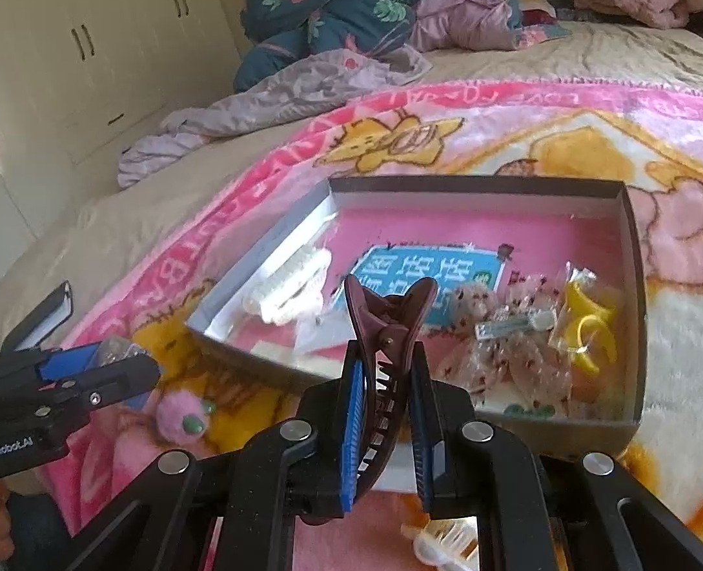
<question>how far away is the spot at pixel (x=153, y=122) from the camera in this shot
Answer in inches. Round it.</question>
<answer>Around 84 in.</answer>
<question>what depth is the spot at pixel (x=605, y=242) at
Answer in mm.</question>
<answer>Around 271 mm.</answer>
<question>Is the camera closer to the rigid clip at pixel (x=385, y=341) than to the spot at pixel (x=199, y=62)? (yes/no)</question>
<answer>Yes.</answer>
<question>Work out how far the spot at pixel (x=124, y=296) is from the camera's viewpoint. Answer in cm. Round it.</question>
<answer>Around 45 cm.</answer>
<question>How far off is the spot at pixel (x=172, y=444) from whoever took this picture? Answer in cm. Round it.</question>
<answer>Around 26 cm.</answer>
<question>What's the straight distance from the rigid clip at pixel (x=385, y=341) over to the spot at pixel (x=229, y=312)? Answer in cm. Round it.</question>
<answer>Around 24 cm.</answer>
